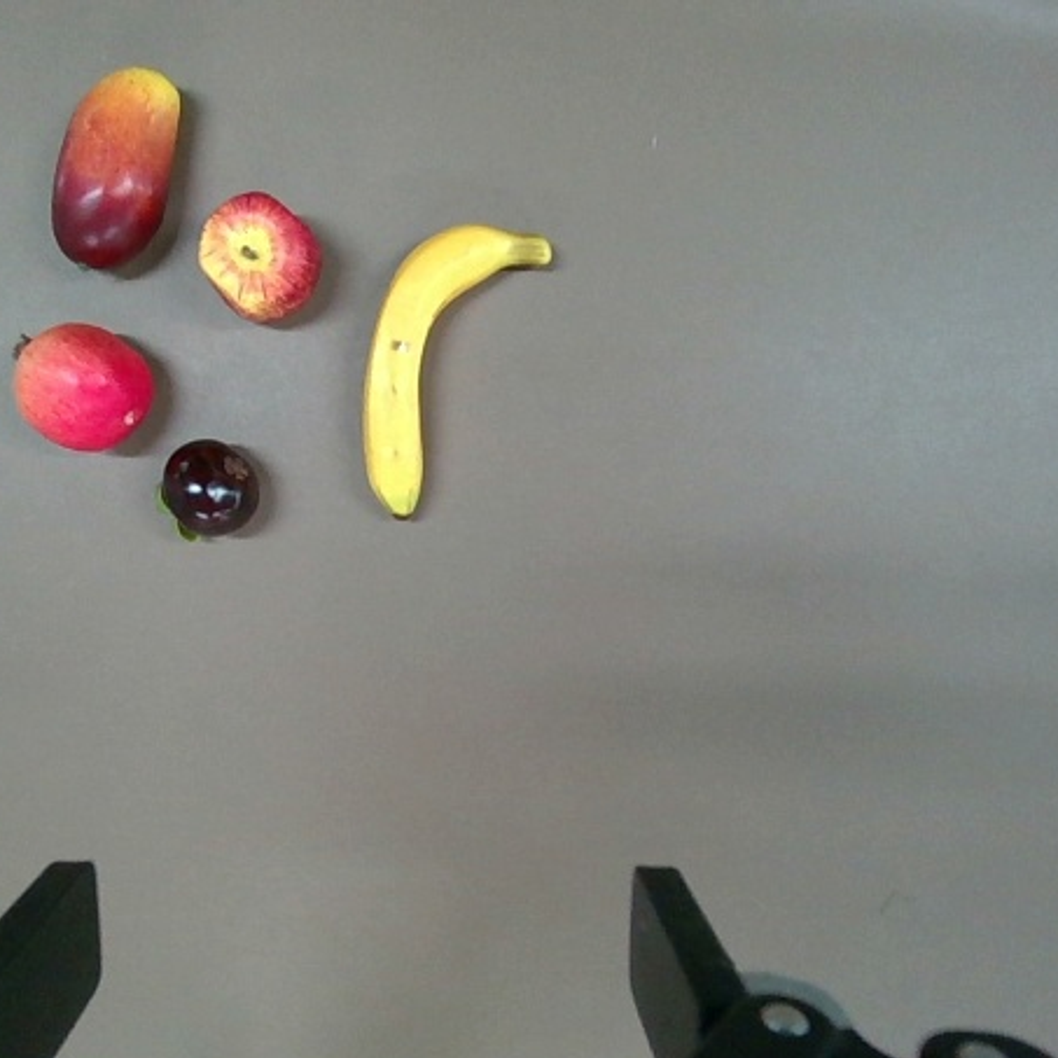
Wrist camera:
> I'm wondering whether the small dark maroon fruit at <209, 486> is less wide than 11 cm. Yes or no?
yes
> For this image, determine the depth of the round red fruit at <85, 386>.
53.1 cm
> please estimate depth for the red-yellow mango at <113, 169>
52.4 cm
